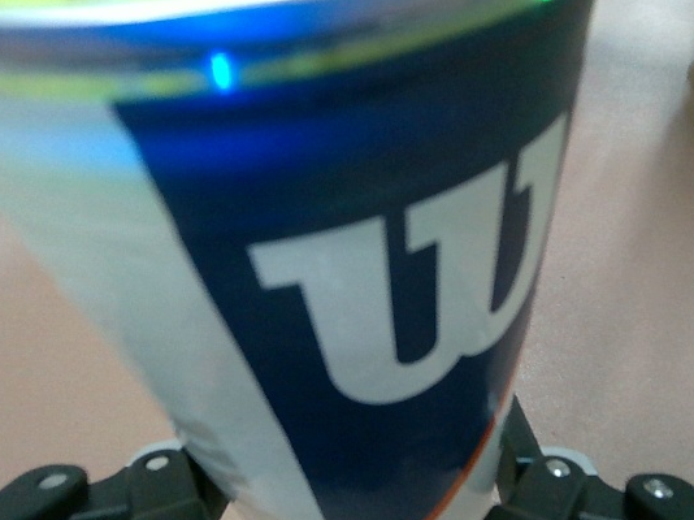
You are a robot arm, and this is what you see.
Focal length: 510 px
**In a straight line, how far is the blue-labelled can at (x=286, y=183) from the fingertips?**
127 mm

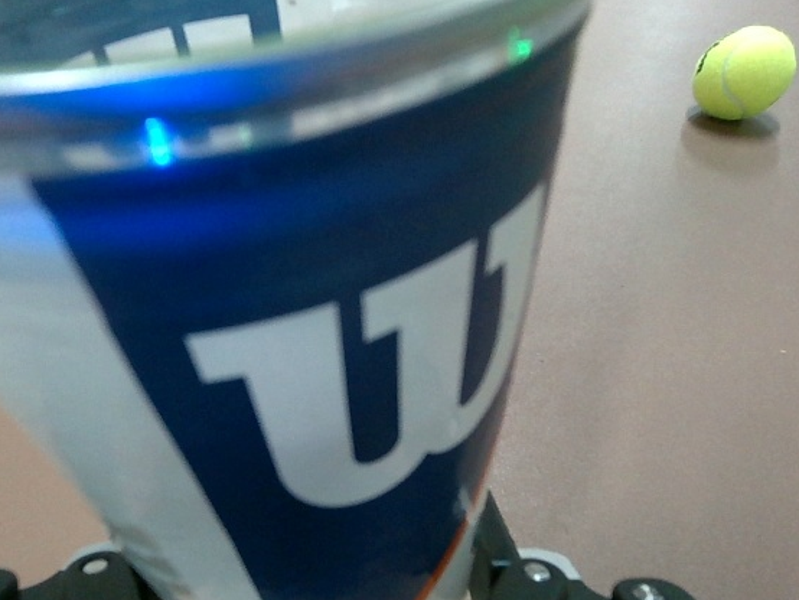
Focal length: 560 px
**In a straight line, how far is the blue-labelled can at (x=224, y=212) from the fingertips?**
134 mm

